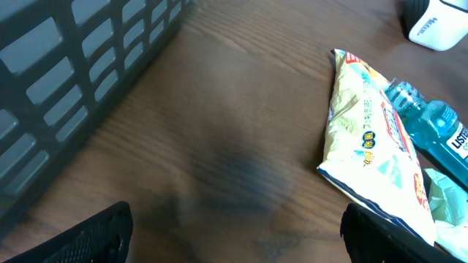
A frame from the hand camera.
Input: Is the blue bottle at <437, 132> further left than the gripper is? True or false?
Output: False
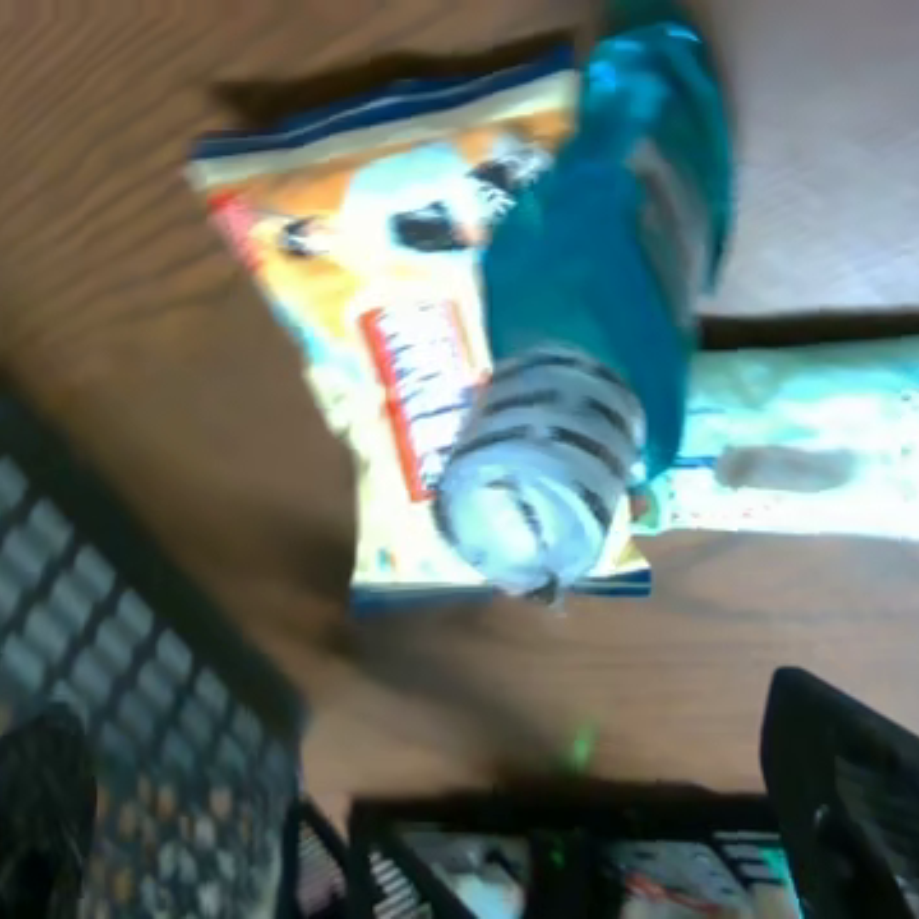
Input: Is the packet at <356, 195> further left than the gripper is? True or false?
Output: True
